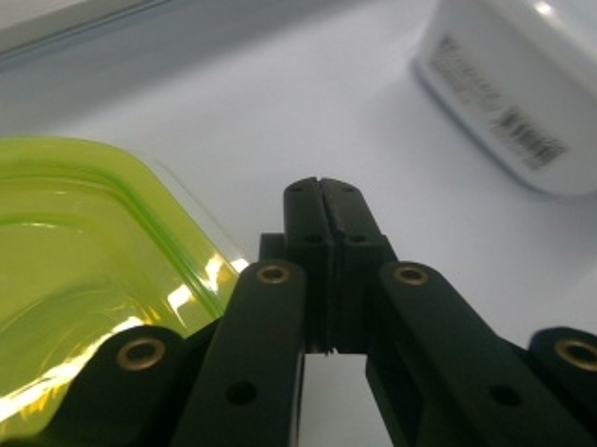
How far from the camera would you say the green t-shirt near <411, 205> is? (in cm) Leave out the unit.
Not in frame

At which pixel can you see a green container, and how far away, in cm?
<36, 270>, 12.7cm

